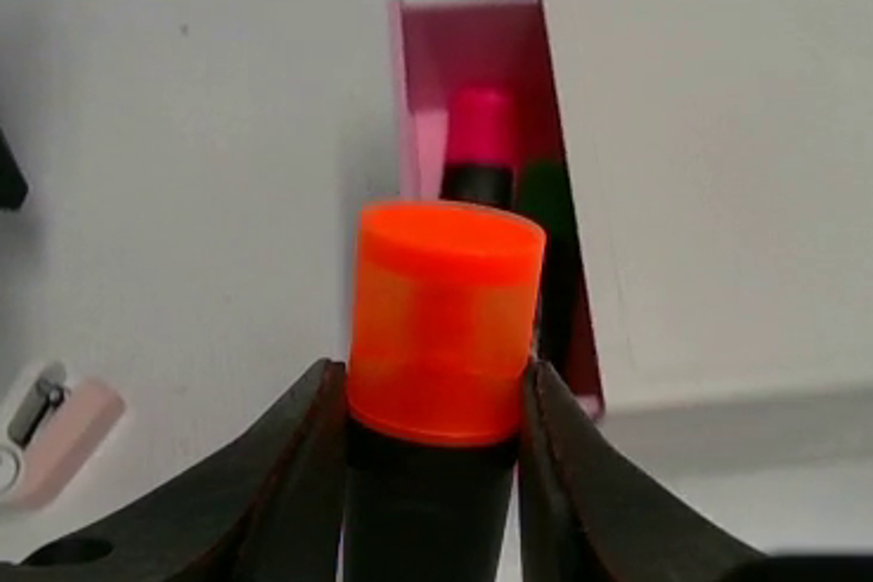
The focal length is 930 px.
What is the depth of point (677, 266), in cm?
28.4
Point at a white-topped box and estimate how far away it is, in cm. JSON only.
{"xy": [850, 249], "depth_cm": 28.7}
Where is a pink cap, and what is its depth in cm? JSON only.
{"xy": [483, 112], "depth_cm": 36.0}
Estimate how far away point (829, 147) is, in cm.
30.1
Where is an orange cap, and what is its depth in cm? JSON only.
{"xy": [445, 273], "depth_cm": 12.6}
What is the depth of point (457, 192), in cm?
35.0
